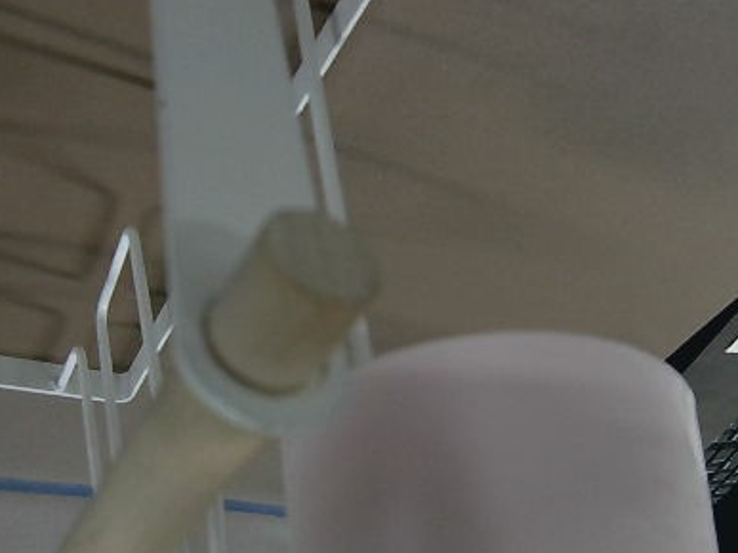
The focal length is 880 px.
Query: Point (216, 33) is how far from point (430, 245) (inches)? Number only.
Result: 8.6
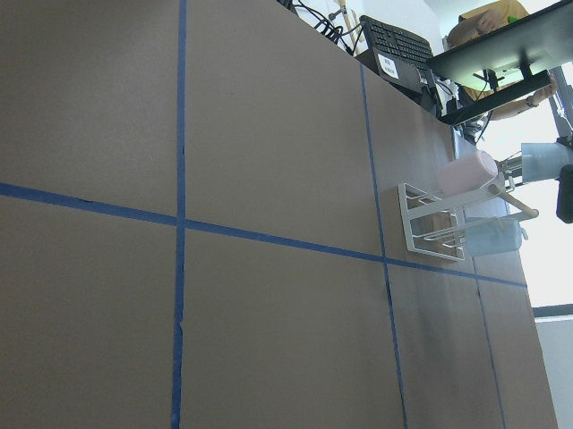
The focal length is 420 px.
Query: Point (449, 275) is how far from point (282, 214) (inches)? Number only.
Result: 19.5
